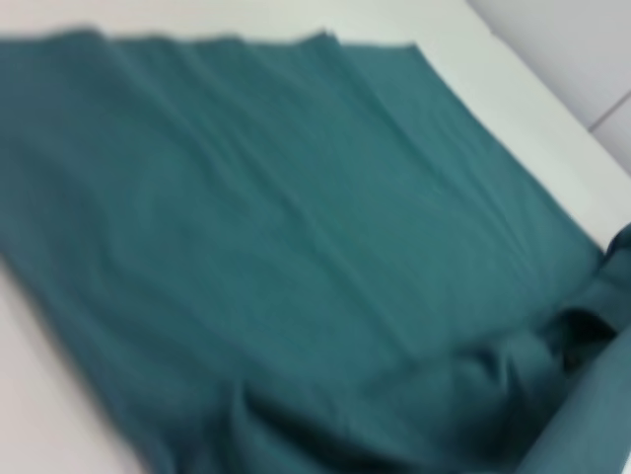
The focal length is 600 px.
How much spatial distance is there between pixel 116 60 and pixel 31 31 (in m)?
0.049

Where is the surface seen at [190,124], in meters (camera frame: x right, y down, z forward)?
(-0.073, -0.071, 0.370)

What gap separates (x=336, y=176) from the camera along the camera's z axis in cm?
43.0

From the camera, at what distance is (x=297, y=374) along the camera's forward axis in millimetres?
287

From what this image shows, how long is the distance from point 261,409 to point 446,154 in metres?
0.355

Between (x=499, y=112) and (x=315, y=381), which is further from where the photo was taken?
(x=499, y=112)

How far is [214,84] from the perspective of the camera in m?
0.414

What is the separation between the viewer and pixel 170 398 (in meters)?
0.245

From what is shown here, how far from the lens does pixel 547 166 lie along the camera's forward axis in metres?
0.705

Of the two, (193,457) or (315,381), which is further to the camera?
(315,381)

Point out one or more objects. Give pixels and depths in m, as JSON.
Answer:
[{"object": "shirt", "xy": [275, 247], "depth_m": 0.341}]

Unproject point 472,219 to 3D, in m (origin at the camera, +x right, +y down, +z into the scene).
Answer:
(0.136, -0.018, 0.501)

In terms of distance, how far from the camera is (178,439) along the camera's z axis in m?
0.240

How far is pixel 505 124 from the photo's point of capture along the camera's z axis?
0.718 metres

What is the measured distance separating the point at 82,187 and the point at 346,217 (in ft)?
0.577

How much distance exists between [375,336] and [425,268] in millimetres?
94

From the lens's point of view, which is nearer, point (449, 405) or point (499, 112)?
point (449, 405)

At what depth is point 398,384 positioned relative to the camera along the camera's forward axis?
0.325 meters
